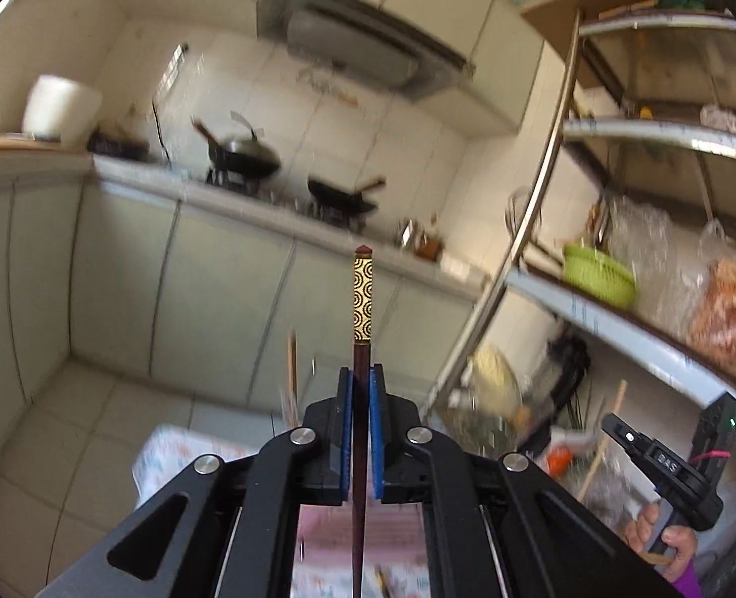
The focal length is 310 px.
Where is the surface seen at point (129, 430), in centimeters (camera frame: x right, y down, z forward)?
(-76.8, 43.2, 71.6)

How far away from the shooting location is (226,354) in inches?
38.73

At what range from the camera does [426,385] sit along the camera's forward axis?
1.315m

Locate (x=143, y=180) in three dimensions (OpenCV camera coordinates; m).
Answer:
(-0.663, -0.351, 0.693)

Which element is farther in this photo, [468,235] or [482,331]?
[468,235]

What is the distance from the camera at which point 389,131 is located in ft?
4.628

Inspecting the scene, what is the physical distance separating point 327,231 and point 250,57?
102.2cm

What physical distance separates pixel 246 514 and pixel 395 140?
163.4 cm

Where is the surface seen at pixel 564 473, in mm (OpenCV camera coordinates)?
(451, 399, 521)

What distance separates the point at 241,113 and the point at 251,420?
1332 mm

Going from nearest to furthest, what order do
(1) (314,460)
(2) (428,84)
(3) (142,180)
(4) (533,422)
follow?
1. (1) (314,460)
2. (4) (533,422)
3. (3) (142,180)
4. (2) (428,84)

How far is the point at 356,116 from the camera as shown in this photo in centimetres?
133.3

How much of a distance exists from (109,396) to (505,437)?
1.227 metres

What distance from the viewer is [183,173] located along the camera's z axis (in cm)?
115.5

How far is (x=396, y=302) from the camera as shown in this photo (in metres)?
1.114

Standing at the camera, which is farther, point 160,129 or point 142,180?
point 160,129

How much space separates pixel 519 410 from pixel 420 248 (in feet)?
2.997

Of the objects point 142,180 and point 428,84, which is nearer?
point 142,180

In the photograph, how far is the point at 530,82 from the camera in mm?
1109

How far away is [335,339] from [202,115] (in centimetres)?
117.7

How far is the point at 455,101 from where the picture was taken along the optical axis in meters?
1.173

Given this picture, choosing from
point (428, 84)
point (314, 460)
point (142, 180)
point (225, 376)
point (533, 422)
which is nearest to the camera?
point (314, 460)

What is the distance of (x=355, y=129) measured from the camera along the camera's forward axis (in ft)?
4.453
